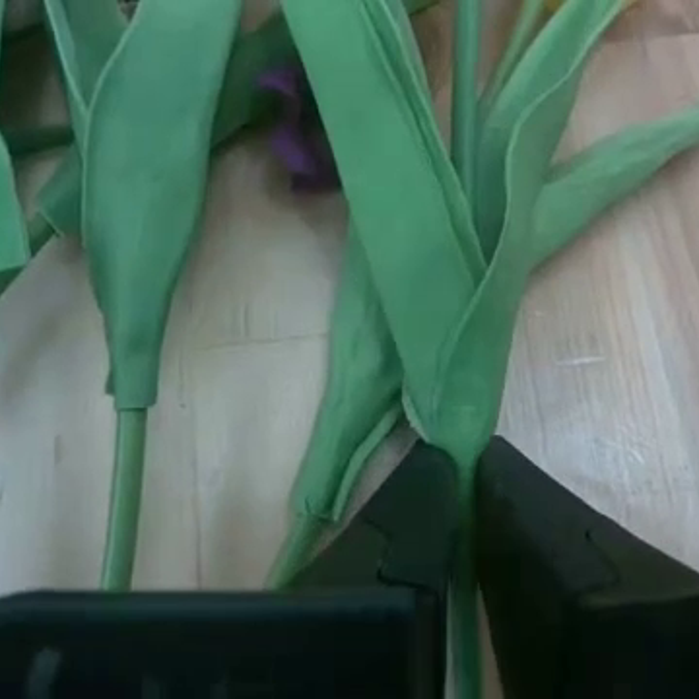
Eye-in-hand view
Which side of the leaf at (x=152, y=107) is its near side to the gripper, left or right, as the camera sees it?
Right
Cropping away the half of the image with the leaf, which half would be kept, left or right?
Right
